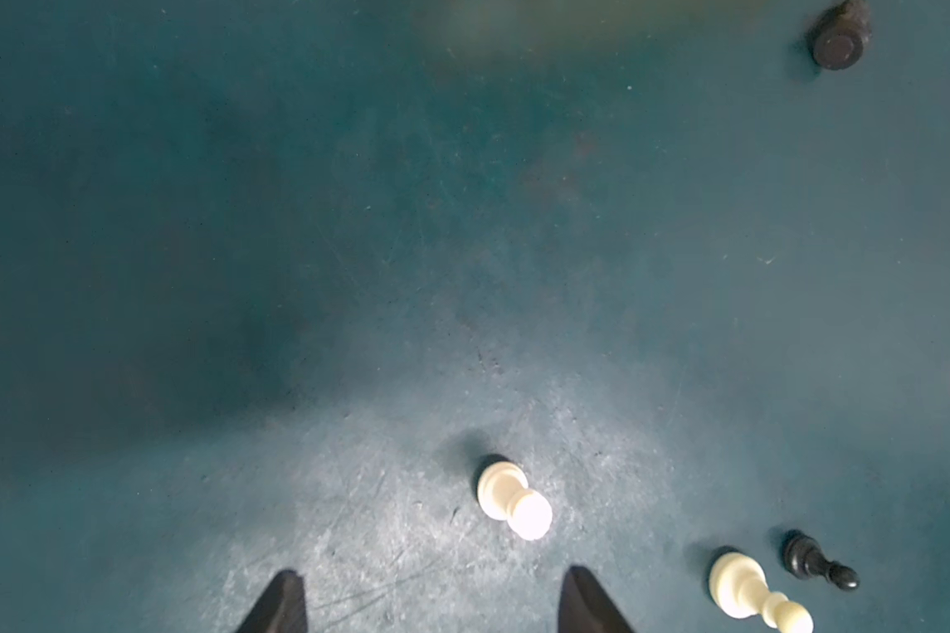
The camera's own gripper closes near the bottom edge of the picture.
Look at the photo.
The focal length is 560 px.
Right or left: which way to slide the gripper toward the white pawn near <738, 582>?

right

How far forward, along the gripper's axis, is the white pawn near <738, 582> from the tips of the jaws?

7.5 cm

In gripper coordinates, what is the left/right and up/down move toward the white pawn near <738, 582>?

11.2 cm right, 9.0 cm down

